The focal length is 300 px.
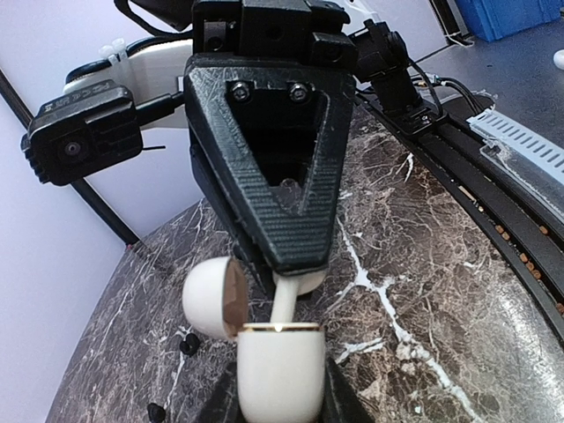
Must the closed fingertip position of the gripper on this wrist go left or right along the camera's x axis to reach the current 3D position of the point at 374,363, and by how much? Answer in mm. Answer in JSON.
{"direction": "right", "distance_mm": 68}

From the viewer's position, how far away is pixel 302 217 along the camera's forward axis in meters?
0.085

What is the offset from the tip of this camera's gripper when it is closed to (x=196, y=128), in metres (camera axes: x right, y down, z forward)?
(-0.031, -0.085, 0.012)

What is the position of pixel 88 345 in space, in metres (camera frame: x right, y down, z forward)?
(-0.363, 0.257, 0.473)

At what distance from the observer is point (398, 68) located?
36.3 centimetres

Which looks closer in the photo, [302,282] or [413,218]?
[302,282]

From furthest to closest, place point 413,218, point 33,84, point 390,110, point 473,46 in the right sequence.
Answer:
point 33,84
point 473,46
point 390,110
point 413,218

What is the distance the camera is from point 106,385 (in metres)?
0.340

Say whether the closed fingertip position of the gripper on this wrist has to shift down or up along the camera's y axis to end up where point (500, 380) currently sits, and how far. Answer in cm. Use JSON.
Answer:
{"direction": "down", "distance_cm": 4.5}

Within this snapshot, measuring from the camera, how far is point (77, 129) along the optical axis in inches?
4.00

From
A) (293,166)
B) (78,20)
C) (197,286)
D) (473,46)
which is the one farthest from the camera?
(78,20)

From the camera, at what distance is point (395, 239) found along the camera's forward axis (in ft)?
0.870

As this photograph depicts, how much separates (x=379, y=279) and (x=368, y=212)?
0.093 meters

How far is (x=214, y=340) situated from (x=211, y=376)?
0.151 ft

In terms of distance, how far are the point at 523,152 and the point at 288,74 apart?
0.889 feet

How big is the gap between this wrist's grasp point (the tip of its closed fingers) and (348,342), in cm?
14.0

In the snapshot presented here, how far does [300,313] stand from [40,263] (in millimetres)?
626

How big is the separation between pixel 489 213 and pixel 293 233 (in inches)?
8.97

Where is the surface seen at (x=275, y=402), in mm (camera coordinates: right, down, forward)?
(0, 41, 57)

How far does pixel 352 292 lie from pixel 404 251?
5.7 cm

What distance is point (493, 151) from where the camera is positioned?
25.3 cm

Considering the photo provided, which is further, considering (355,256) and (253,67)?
(355,256)

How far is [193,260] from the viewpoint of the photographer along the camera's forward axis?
0.475 m

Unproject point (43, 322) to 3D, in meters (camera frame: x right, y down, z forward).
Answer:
(-0.493, 0.233, 0.484)

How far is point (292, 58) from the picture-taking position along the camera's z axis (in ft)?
0.360

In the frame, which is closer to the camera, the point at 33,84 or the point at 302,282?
the point at 302,282

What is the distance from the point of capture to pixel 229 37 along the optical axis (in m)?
0.106
